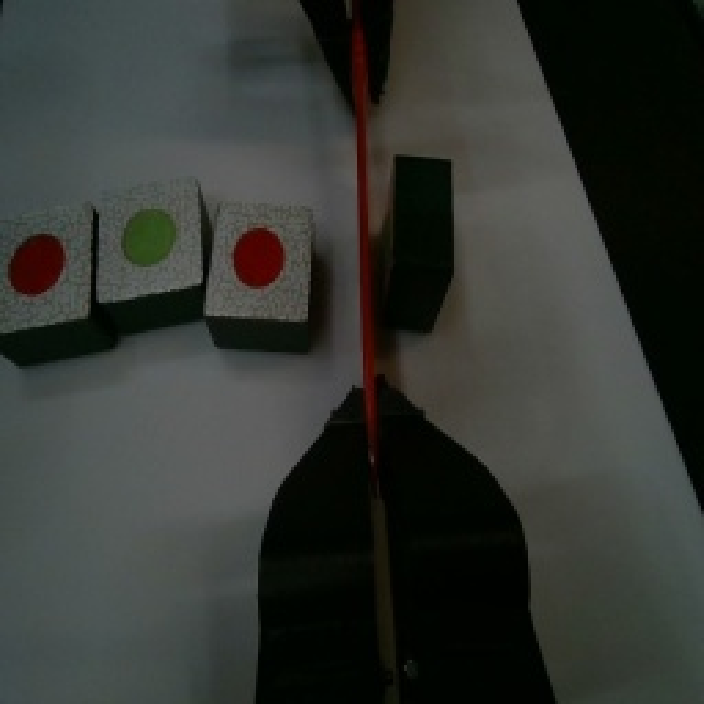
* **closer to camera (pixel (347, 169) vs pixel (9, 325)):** pixel (9, 325)
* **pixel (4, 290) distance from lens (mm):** 130
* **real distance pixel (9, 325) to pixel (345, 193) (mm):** 116
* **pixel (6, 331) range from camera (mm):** 127
